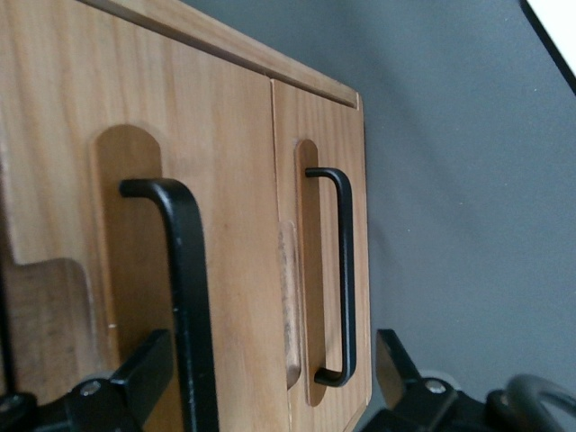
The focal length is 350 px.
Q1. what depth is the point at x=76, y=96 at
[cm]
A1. about 12.4 centimetres

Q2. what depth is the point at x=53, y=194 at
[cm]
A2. about 11.8 centimetres

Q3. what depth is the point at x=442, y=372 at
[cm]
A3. about 34.4 centimetres

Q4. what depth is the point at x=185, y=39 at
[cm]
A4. about 16.3 centimetres

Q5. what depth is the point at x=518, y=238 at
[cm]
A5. about 29.8 centimetres

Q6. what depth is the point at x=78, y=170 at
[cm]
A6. about 12.4 centimetres

